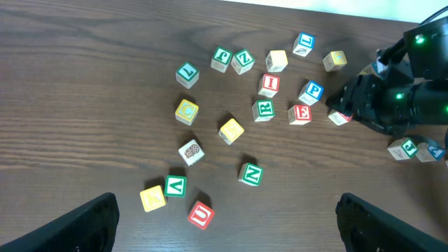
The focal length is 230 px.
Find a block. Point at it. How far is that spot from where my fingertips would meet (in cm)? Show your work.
Where the fingertips would meet: pixel (223, 206), depth ≈ 9.5 cm
Block: pixel (151, 195), depth ≈ 33.3 cm
Forward = object depth − fingertip depth = 33.3 − 9.5 = 23.8 cm
Right of the fingertips ≈ -10.8 cm
Down from the fingertips ≈ 6.8 cm
Straight-line distance = √(forward² + right² + down²) = √(23.8² + (-10.8)² + 6.8²) = 27.0 cm
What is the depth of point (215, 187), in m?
0.380
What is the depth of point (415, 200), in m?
0.434
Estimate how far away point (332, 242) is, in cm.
38.8
